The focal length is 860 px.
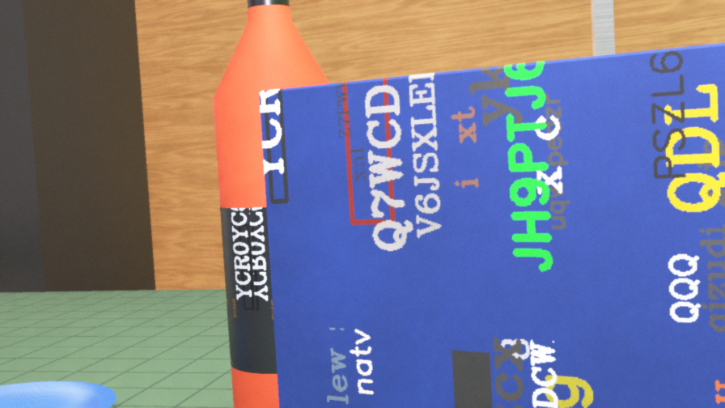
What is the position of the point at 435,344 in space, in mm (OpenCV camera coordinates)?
(23, 44, 270)

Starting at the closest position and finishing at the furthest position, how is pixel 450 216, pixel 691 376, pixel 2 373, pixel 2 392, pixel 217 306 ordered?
pixel 691 376 < pixel 450 216 < pixel 2 392 < pixel 2 373 < pixel 217 306

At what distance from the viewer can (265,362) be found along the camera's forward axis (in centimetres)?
59.1

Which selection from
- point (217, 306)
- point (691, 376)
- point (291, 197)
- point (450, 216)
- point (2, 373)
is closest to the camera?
point (691, 376)

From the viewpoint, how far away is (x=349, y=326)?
28.6 cm

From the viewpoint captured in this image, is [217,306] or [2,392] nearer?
[2,392]

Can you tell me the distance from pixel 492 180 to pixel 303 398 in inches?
4.06

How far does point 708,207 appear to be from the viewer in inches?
8.96

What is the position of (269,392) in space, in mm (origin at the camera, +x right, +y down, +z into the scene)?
(-64, 130, 592)

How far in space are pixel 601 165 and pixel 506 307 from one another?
5.1 centimetres

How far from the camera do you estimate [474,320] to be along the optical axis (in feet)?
0.86

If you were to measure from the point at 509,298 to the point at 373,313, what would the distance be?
0.155 ft

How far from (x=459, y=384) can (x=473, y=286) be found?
32mm

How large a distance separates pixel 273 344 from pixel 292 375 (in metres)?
0.29

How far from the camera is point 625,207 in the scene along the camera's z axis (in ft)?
0.78

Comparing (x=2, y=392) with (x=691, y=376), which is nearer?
(x=691, y=376)

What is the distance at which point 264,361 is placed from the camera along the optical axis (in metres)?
0.59

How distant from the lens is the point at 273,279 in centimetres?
29.9

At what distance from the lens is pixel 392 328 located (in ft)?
0.91

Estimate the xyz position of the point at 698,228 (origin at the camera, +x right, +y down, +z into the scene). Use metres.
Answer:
(0.090, 0.007, 0.229)

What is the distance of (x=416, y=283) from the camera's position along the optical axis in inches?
10.71

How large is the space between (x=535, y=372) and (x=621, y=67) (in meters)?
0.09

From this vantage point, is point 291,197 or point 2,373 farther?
point 2,373
